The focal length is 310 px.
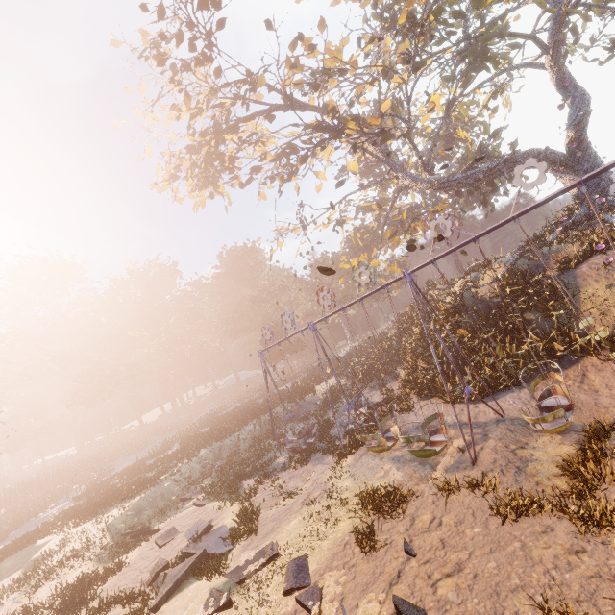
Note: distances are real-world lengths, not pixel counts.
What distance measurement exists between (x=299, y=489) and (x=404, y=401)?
7.43 metres

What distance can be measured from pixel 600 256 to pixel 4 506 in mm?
59848

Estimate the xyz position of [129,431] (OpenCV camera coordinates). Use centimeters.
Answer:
(-4181, 2919, 7212)

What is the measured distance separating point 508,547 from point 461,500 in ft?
6.05

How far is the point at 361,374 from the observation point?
26594 millimetres

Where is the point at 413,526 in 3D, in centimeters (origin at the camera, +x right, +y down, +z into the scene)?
(274, 564, 793)

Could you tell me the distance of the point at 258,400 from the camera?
40656 mm

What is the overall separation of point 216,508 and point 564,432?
14.3 meters

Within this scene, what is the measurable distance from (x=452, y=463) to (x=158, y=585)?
10882 mm

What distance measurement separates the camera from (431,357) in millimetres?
17484

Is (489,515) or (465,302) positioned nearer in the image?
(489,515)

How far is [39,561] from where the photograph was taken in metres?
16.5

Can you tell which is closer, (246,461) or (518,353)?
(518,353)

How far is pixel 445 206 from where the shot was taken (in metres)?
27.9

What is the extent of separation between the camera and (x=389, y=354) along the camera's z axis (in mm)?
27375

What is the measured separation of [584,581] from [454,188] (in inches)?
752

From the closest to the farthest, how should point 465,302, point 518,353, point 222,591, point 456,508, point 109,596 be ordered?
point 456,508 → point 222,591 → point 109,596 → point 518,353 → point 465,302

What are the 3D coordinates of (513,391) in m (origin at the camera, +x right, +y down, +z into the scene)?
(8.44, 3.44, 12.59)

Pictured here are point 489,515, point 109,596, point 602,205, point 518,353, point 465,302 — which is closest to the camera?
point 489,515

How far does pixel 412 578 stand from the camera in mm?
6508

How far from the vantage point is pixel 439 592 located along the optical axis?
595 centimetres

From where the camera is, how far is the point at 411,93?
52.5 ft

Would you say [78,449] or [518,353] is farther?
[78,449]
